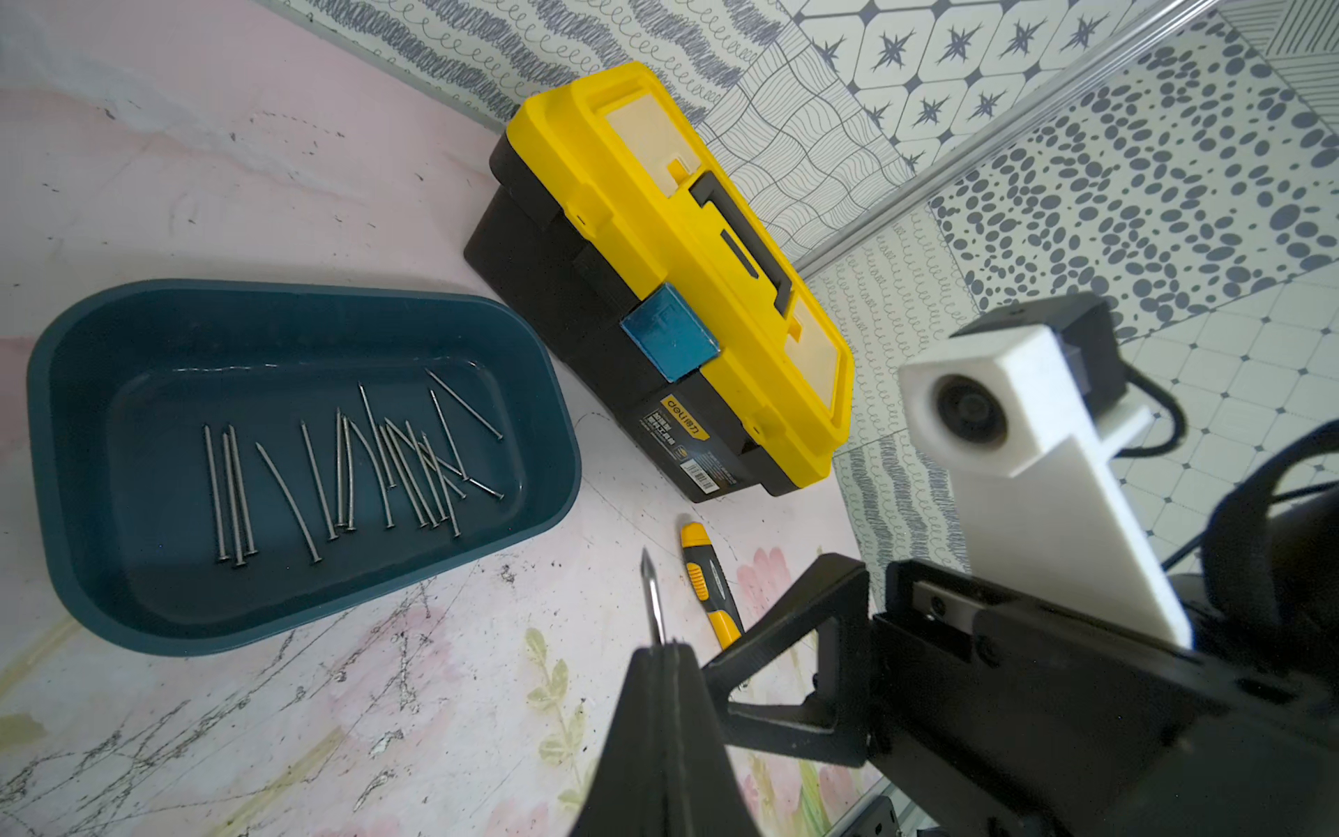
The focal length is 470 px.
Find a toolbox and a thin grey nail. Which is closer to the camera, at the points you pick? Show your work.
Toolbox: pixel (621, 242), depth ≈ 33.5 cm
Thin grey nail: pixel (304, 428), depth ≈ 29.1 cm
Compare the depths: 29.1 < 33.5
Closer to the camera: thin grey nail
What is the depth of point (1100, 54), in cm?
61.9
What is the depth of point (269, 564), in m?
0.258
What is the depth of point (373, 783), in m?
0.257
